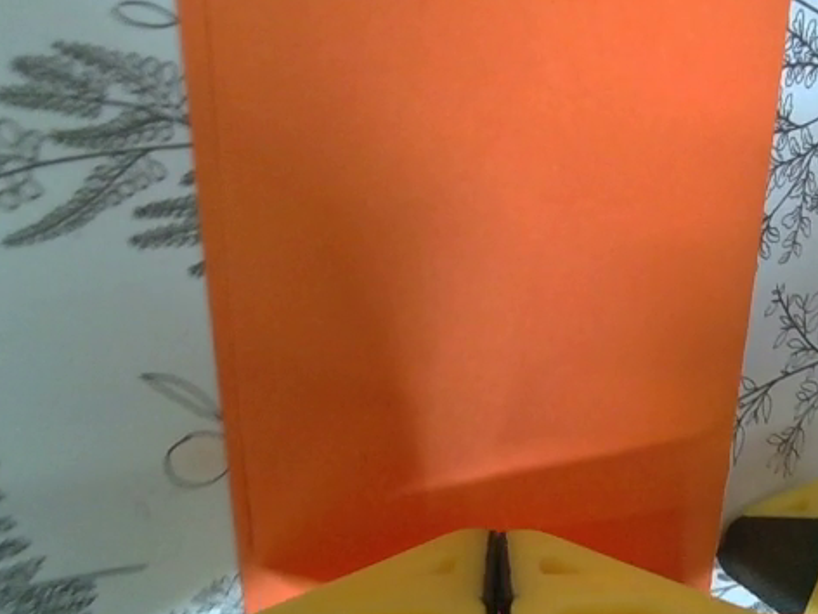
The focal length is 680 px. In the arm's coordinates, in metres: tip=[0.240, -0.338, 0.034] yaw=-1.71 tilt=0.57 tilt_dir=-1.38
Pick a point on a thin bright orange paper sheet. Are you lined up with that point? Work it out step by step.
Thin bright orange paper sheet: at (482, 111)
Spot straight below the gripper: (441, 501)
Gap right in the image ≈ 0.009 m
Gap up in the image ≈ 0.060 m
Image right, in the arm's axes = (cos(yaw), sin(yaw)) = (cos(-1.71), sin(-1.71)) = (-0.139, -0.990)
Image up, in the arm's axes = (-sin(yaw), cos(yaw)) = (0.990, -0.139)
Move = gap right × image right + gap up × image up = 0.009 × (-0.139, -0.990) + 0.060 × (0.990, -0.139) = (0.058, -0.017) m
Target = tip + move = (0.240, -0.338) + (0.058, -0.017) = (0.298, -0.355) m
Distance to move = √(0.058² + (-0.017)²) = 0.060 m
Lined up (within 0.02 m)? 0.060 ≥ 0.02, so no
